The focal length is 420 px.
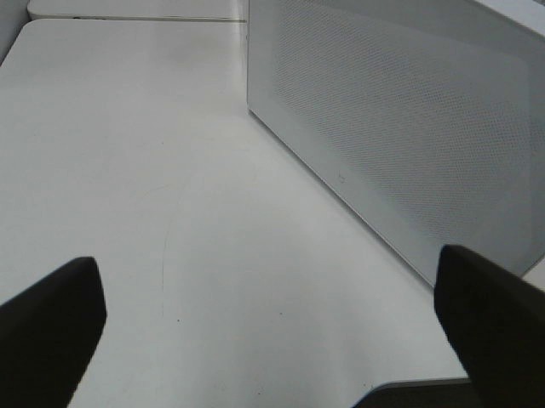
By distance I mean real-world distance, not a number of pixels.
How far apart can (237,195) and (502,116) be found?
0.927 feet

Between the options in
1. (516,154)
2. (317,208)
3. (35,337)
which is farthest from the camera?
(317,208)

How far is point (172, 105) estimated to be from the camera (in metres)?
0.573

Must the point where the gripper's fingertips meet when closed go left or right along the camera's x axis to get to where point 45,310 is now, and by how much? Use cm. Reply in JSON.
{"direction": "left", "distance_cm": 4.9}

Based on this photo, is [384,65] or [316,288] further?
[316,288]

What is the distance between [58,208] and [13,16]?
40.6 cm

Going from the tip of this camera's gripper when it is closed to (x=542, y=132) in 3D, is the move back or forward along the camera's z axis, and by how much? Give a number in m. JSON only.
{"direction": "forward", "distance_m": 0.131}

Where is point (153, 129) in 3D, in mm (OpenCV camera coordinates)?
(-150, -72, 540)

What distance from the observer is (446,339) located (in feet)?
1.238

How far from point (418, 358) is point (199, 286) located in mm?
205

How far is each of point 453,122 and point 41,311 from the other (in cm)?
28.6

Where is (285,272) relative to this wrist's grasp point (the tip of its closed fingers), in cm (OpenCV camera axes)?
(1.4, 5.4, 29.2)

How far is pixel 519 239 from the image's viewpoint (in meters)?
0.296

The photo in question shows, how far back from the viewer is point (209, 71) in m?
0.629

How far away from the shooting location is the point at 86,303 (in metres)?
0.110

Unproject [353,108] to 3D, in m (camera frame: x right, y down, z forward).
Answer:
(0.076, -0.071, 0.385)

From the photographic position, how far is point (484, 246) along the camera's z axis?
32.4 centimetres

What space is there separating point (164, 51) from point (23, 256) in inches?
14.90

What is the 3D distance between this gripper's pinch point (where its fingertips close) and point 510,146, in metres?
0.224

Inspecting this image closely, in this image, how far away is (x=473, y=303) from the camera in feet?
0.339

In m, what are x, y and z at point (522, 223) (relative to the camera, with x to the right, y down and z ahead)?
(0.171, 0.026, 0.289)

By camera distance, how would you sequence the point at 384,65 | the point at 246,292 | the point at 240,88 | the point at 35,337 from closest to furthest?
the point at 35,337 → the point at 384,65 → the point at 246,292 → the point at 240,88

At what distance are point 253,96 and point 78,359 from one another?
460 millimetres

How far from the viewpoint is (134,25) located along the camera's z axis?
27.67 inches

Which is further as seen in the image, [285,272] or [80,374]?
[285,272]

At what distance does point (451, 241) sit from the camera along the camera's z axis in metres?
0.352

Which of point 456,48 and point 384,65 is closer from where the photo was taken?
point 456,48
